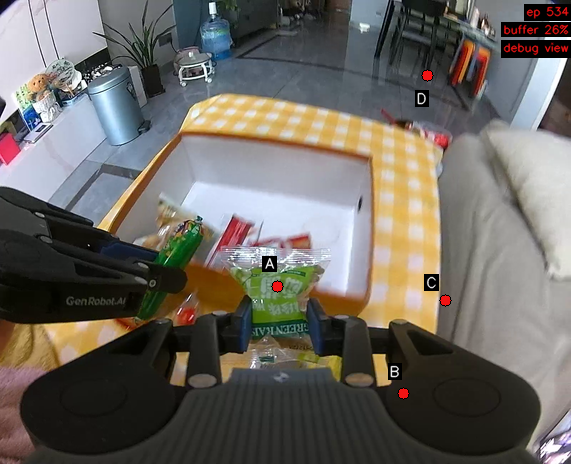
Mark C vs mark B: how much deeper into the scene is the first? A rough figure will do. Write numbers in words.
Eighteen inches.
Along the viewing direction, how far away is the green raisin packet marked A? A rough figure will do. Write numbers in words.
Five inches.
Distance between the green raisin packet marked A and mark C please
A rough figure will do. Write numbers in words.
Twenty-two inches.
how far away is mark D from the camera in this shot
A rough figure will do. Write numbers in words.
Seventy-nine inches.
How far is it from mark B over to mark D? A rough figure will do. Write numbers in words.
One hundred sixteen inches.
